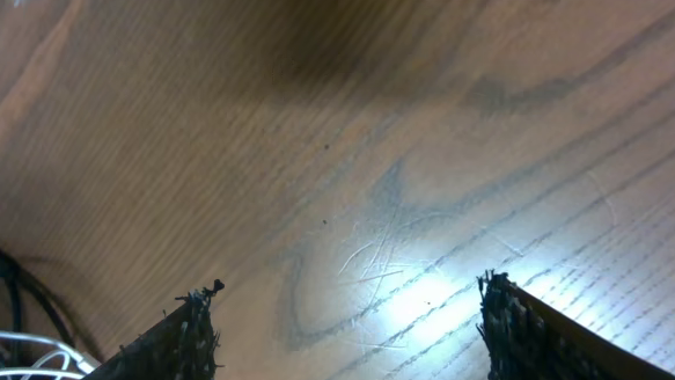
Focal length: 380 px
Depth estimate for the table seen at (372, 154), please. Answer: 193 millimeters.
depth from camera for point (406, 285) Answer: 204 millimeters.
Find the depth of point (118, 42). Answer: 208 millimeters.
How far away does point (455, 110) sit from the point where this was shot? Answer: 181 millimeters.
